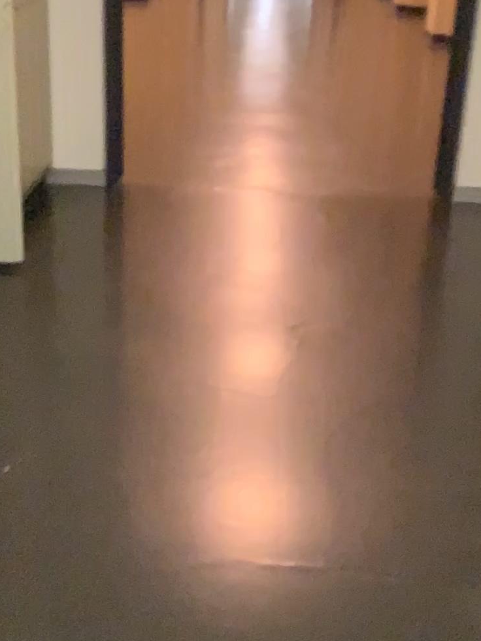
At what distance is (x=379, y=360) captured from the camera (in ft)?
11.2

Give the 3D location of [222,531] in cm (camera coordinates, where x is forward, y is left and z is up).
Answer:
(248, 4, -51)

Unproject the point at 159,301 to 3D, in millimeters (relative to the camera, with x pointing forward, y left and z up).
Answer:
(3810, 303, 71)

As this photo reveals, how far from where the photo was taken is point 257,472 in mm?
2742

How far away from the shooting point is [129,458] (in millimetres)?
2782

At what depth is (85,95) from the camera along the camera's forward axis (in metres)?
4.89

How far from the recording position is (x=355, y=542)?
2460mm

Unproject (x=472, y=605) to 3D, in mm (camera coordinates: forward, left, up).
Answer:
(2260, -505, -619)

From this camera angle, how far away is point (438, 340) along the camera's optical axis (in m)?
3.59

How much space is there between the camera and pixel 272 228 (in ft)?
15.2

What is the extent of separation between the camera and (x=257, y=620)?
85.6 inches

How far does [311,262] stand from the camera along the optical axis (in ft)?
14.0
